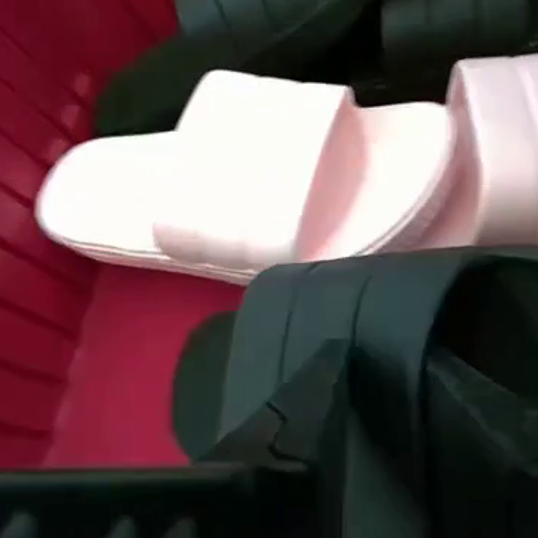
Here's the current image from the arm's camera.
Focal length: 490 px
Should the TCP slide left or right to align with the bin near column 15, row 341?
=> left
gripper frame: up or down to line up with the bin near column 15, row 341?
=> down
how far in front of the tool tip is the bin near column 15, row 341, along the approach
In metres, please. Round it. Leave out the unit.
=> 0.14
